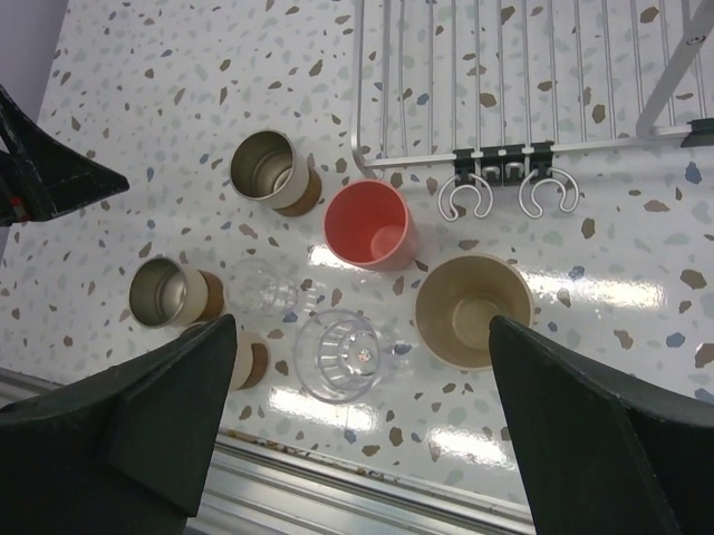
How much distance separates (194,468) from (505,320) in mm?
98

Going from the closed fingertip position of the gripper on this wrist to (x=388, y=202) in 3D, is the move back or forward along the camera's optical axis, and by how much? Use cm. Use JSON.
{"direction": "forward", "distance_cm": 26.6}

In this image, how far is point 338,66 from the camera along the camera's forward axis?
1.767 feet

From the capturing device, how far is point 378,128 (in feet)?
1.670

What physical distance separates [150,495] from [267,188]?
443 millimetres

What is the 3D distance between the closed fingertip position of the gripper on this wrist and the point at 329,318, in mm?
343

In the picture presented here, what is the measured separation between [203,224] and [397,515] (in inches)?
16.05

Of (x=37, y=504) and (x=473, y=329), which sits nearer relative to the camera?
(x=37, y=504)

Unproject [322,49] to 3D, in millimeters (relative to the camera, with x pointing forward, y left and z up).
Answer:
(549, 54, 283)

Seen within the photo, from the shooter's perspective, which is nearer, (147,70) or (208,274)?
(208,274)

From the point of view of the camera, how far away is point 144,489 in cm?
9.1

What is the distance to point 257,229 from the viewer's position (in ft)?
1.761

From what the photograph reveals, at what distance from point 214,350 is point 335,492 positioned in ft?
1.247

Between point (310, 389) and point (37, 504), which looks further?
point (310, 389)

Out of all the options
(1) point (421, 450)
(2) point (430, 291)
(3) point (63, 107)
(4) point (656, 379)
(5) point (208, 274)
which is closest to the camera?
(2) point (430, 291)

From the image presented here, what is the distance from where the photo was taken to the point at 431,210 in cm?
47.4

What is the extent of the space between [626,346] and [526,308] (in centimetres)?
14.5

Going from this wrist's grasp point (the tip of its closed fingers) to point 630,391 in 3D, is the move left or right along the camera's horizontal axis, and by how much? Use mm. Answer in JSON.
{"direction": "right", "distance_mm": 51}

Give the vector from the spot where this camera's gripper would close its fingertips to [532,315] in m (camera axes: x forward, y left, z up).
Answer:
(0.157, -0.118, -0.011)

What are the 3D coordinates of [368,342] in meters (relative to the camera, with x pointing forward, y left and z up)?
(0.471, -0.003, -0.073)

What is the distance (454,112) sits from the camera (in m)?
0.478

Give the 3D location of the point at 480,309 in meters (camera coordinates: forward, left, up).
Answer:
(0.439, -0.114, -0.035)

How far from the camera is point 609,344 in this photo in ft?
1.319

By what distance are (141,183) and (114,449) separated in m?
0.610

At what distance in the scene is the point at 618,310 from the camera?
0.404 metres

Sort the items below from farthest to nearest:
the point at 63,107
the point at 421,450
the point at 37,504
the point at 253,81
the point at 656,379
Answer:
1. the point at 63,107
2. the point at 253,81
3. the point at 421,450
4. the point at 656,379
5. the point at 37,504

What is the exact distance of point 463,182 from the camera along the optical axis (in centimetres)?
41.5
